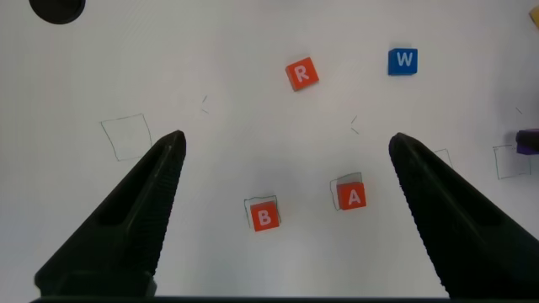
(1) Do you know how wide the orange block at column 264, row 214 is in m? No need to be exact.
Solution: Approximately 0.03 meters
